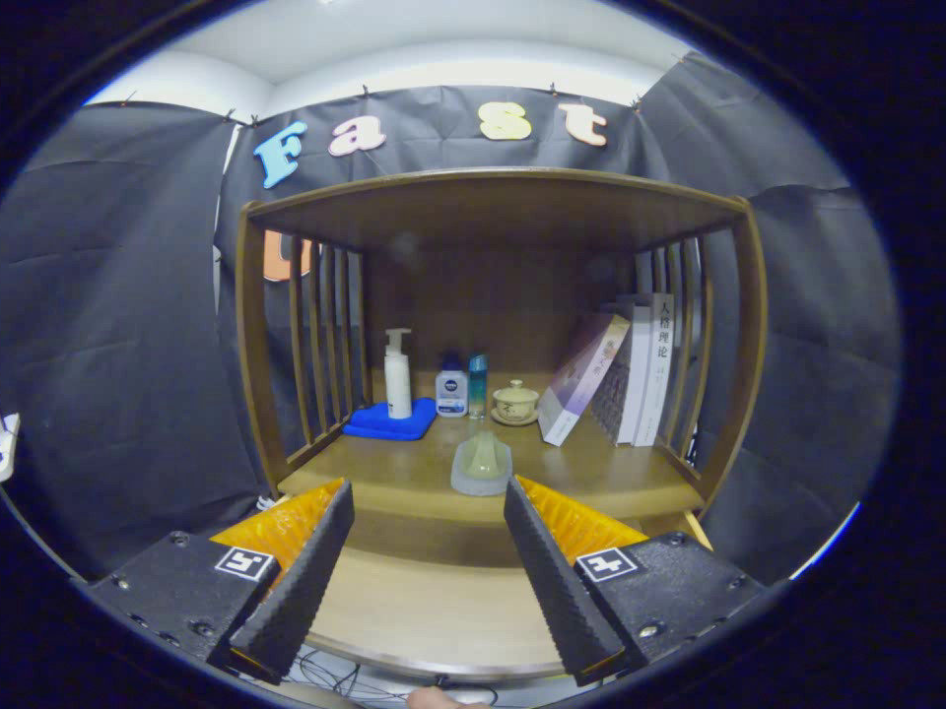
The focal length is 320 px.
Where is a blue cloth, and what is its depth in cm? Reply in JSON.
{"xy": [371, 424], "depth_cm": 51.8}
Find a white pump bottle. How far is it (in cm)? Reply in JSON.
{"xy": [393, 360], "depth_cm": 56.1}
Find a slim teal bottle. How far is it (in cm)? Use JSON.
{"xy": [477, 387], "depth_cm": 57.9}
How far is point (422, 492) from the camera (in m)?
0.347
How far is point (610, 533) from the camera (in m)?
0.082
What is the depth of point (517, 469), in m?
0.393
